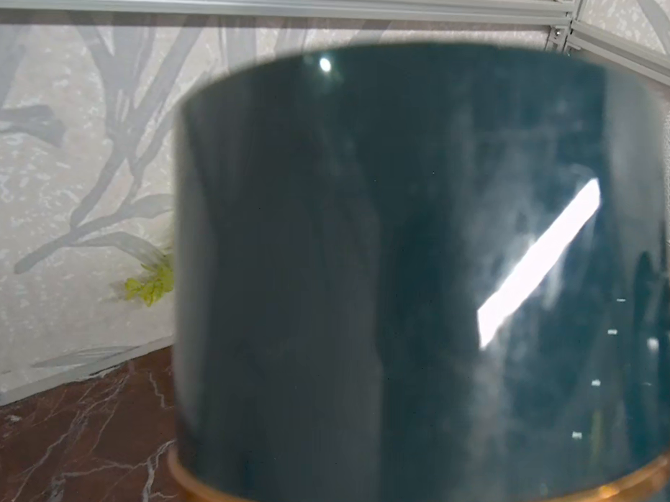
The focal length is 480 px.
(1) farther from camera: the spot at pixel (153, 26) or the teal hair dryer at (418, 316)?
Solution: spot at pixel (153, 26)
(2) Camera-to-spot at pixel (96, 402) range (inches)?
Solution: 24
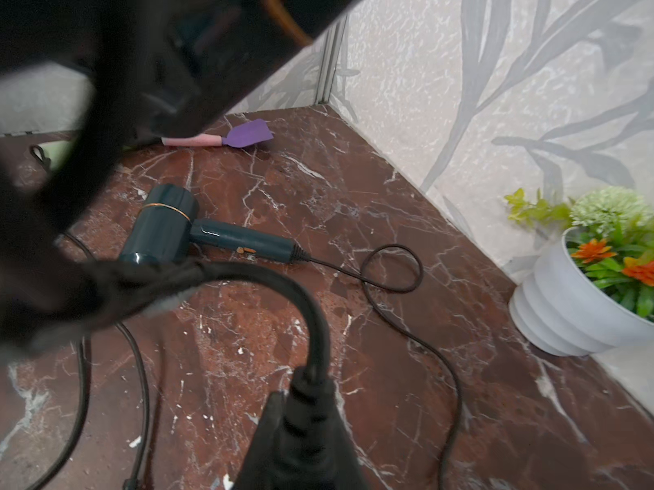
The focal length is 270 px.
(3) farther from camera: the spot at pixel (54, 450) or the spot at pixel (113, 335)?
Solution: spot at pixel (113, 335)
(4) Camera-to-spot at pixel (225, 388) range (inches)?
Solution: 11
